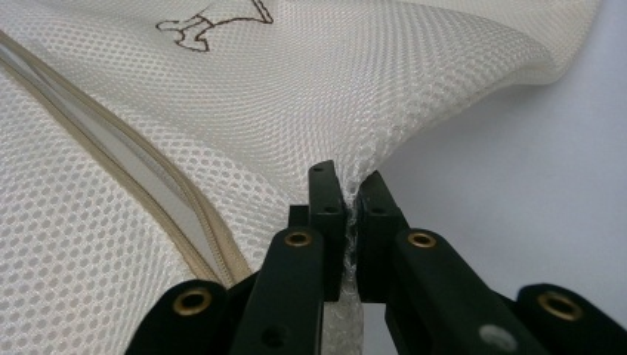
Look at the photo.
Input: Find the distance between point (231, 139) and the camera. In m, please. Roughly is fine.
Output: Depth: 0.17 metres.
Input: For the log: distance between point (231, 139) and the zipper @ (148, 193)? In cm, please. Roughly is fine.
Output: Approximately 5 centimetres.
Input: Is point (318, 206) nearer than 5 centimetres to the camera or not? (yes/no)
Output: No
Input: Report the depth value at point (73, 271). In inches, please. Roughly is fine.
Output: 5 inches from the camera.
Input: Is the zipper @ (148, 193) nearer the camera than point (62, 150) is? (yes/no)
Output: Yes
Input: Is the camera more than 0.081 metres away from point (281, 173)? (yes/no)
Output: Yes
